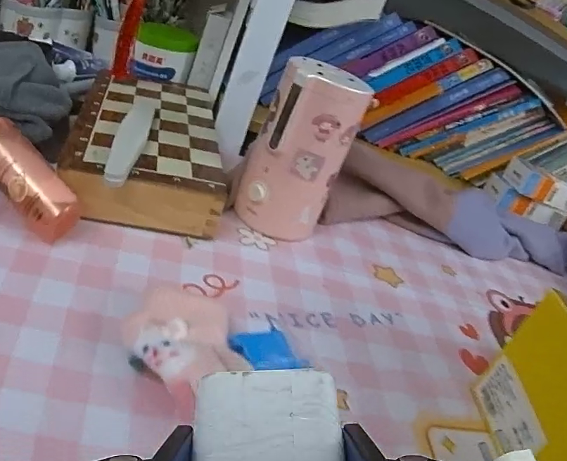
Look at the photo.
The distance from the camera to pixel (460, 176) is twenty-nine inches.
The straight-line distance between pixel (460, 176) and the large grey charger at pixel (268, 458) is twenty-seven inches.
The picture puts the large grey charger at pixel (268, 458) at a depth of five inches.
The distance separating pixel (488, 302) and pixel (380, 352) is roughly eight inches.
Of pixel (488, 302) and pixel (558, 314), the one farther from the camera is pixel (488, 302).
